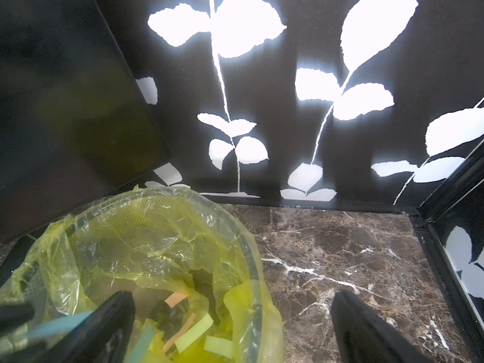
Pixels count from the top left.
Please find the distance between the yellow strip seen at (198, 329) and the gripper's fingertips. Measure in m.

0.319

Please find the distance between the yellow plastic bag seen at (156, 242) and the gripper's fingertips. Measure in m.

0.244

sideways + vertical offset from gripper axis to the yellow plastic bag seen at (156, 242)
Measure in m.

0.110 to the left / 0.127 down

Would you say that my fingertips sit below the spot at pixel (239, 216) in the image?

yes

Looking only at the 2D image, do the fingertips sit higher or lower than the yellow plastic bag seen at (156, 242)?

lower

